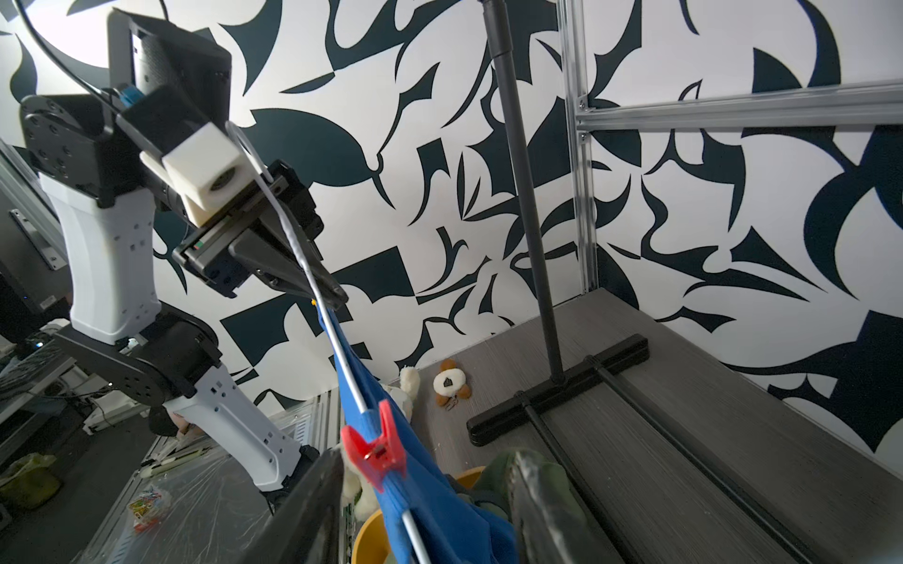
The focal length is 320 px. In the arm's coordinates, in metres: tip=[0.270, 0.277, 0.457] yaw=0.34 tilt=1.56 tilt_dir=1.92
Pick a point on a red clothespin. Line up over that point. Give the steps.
Red clothespin: at (373, 450)
Spot straight below the gripper: below the picture
Offset right in the picture ≈ -0.035 m
Offset up in the picture ≈ 0.027 m
Picture right, in the arm's axes = (cos(yaw), sin(yaw)) = (cos(0.34), sin(0.34)) = (0.943, 0.333)
Picture up, in the arm's axes = (-sin(yaw), cos(yaw)) = (-0.333, 0.943)
Move = offset right × picture right + offset up × picture up = -0.035 × (0.943, 0.333) + 0.027 × (-0.333, 0.943) = (-0.042, 0.014) m
Target = tip + move = (0.270, 0.277) + (-0.042, 0.014) = (0.228, 0.291) m
Length of the move = √((-0.042)² + 0.014²) = 0.044 m
Lined up before the move (within 0.02 m)? 0.044 ≥ 0.02, so no
